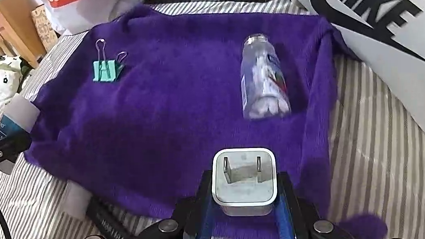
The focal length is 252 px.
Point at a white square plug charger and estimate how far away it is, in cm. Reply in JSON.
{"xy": [244, 182], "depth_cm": 10.7}
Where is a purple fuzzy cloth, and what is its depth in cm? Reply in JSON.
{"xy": [175, 98], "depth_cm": 24.5}
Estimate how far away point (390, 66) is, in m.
0.183
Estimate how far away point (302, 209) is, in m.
0.087
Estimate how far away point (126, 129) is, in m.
0.235
